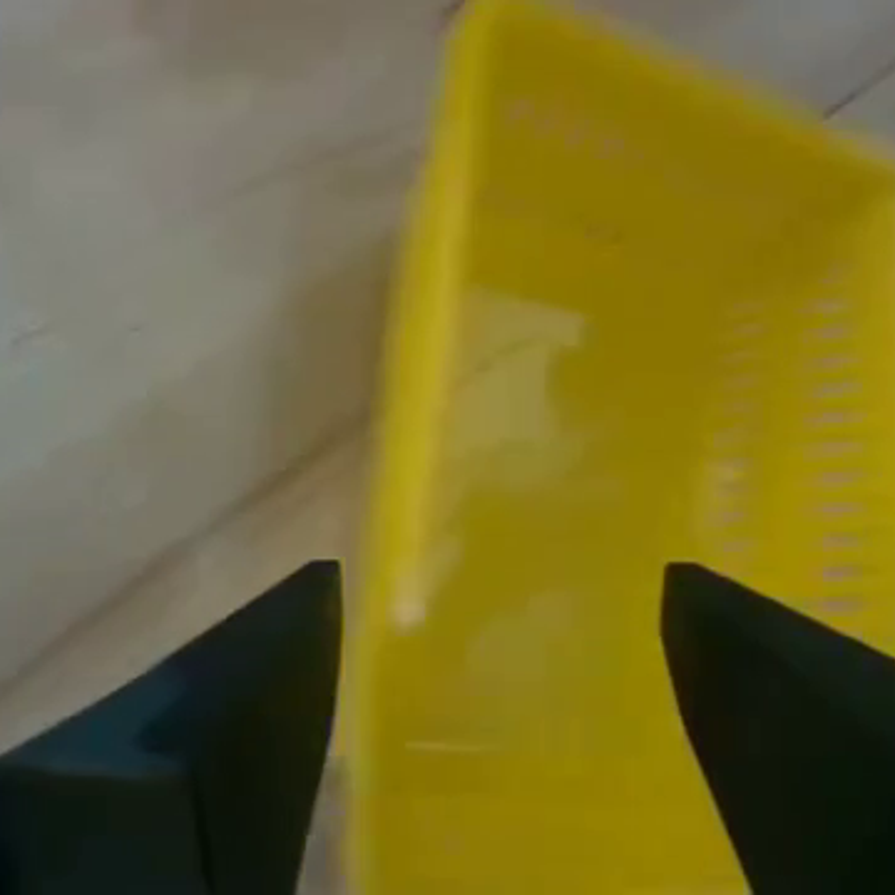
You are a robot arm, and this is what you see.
Q1. How far sideways, vertically and forward or back is the yellow basket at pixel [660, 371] from the tool tip? Roughly is fine.
A1. 0.05 m right, then 0.00 m up, then 0.12 m forward

